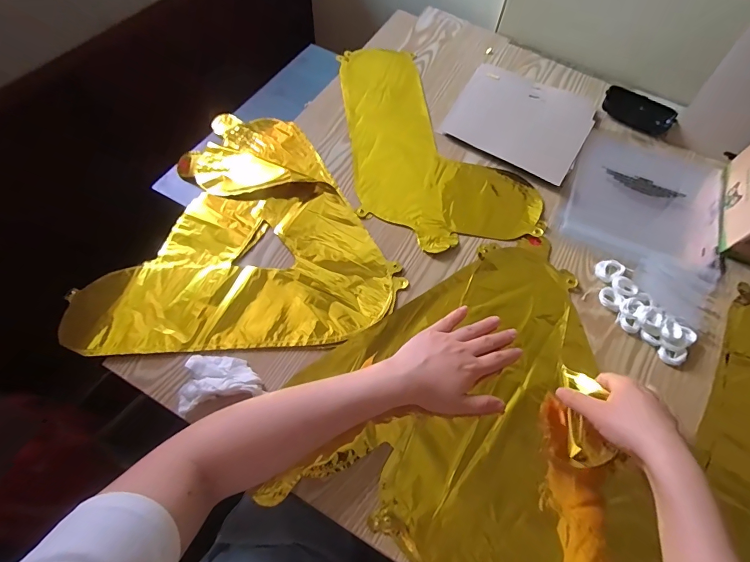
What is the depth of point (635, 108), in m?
0.626
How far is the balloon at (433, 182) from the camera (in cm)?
60.7
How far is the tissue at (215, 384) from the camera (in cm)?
41.2
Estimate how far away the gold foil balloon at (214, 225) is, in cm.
51.5
